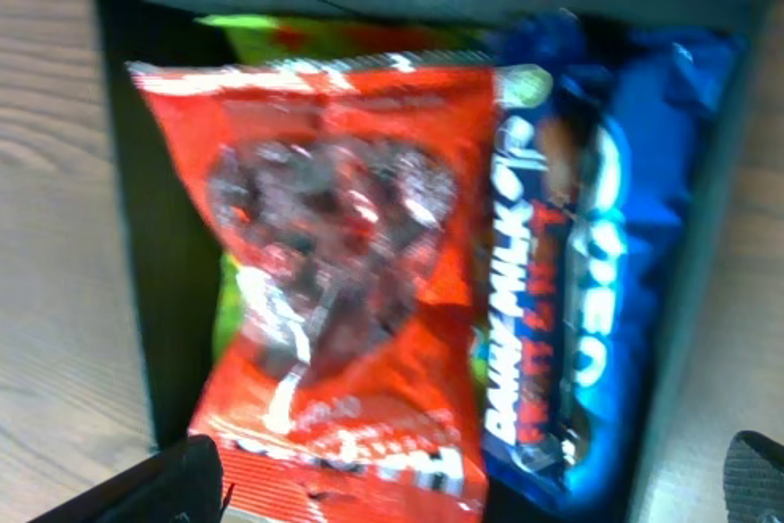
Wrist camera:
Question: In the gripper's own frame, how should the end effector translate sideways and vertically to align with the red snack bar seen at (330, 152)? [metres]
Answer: Shift 0.040 m left and 0.044 m up.

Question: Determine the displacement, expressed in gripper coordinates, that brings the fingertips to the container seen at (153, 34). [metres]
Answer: Move 0.110 m left, 0.076 m up and 0.127 m forward.

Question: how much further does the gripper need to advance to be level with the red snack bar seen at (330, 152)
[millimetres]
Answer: Roughly 82 mm ahead of the tips.

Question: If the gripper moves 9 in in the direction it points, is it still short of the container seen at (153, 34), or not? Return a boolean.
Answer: false

